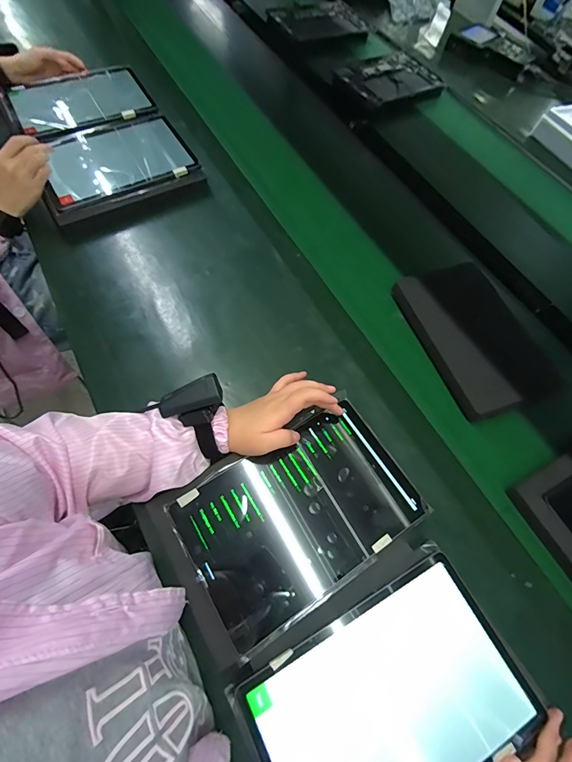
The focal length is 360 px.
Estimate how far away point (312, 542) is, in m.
0.41
